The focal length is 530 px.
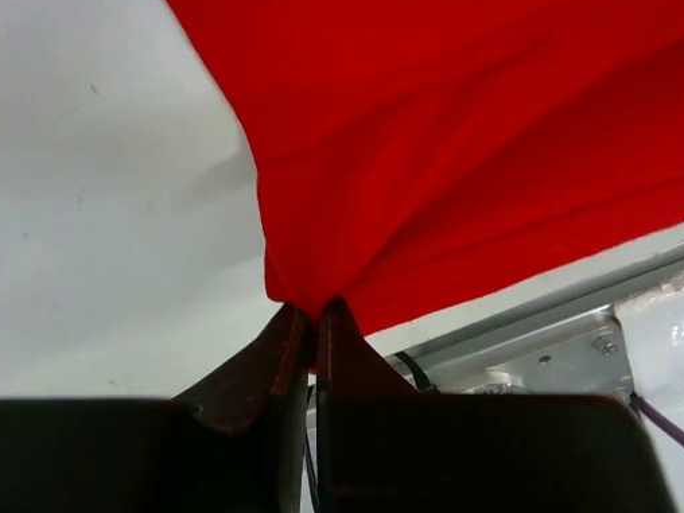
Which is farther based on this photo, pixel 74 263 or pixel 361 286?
pixel 74 263

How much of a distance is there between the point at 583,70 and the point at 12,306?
24.4 centimetres

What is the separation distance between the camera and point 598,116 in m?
0.173

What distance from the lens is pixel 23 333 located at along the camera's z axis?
0.240 metres

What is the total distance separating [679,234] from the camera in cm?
23.3

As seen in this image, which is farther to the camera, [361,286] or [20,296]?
[20,296]

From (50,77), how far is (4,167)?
0.042 meters

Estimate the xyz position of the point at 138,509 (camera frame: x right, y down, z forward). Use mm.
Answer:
(-14, 17, 35)

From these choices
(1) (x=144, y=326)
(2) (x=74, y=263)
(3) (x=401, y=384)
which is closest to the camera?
(3) (x=401, y=384)

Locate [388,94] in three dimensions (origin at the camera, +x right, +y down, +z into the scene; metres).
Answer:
(0.015, -0.052, 0.170)

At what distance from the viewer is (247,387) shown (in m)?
0.084

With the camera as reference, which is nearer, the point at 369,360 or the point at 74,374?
the point at 369,360

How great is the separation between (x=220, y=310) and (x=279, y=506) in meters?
0.161

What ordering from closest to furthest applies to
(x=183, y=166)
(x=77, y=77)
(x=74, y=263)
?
(x=77, y=77)
(x=183, y=166)
(x=74, y=263)

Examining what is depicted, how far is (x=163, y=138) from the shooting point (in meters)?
0.179

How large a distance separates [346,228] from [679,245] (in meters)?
0.163

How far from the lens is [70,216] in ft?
0.648

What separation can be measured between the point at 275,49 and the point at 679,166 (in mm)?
141

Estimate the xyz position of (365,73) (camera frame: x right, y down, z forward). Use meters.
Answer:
(0.007, -0.058, 0.166)

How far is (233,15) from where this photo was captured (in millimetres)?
153

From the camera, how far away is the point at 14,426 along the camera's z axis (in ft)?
0.110

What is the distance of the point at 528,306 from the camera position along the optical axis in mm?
259

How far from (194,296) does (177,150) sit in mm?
75
